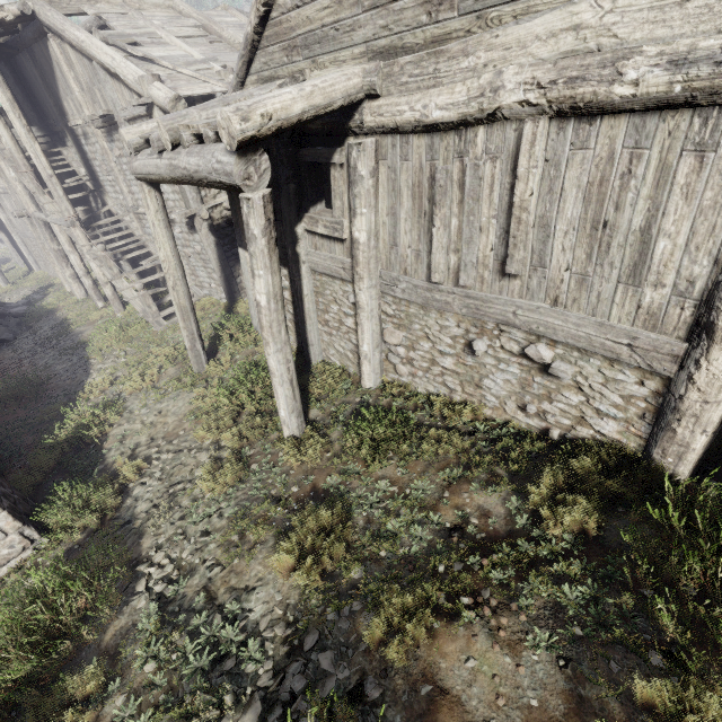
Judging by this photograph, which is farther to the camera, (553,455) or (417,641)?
(553,455)

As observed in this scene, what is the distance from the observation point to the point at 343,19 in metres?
5.09

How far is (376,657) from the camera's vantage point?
339 centimetres

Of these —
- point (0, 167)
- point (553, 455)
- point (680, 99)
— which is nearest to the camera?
point (680, 99)

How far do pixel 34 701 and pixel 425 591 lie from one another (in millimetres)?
4427

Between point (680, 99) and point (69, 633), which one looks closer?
point (680, 99)

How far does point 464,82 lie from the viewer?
4223mm

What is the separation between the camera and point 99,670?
13.0ft

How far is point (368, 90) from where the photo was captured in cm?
518

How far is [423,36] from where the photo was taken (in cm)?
445

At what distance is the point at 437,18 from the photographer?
424 centimetres

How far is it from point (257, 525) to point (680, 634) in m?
4.74

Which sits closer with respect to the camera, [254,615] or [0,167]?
[254,615]

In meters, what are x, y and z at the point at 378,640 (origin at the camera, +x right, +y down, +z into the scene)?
(0.17, 2.69, 3.48)

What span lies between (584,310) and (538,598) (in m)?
3.13

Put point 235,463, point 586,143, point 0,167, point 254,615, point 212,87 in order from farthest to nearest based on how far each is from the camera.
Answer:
point 0,167 → point 212,87 → point 235,463 → point 254,615 → point 586,143

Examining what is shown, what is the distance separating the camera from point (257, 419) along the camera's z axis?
762 cm

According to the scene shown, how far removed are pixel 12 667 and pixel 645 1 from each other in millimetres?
9025

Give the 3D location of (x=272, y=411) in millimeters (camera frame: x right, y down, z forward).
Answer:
(-1875, 1063, 7645)

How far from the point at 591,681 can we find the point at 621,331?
3.29 m

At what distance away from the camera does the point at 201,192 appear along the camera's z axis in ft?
37.8

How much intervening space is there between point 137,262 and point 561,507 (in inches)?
759

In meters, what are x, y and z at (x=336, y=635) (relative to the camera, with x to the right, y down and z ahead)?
(-0.25, 2.81, 3.69)
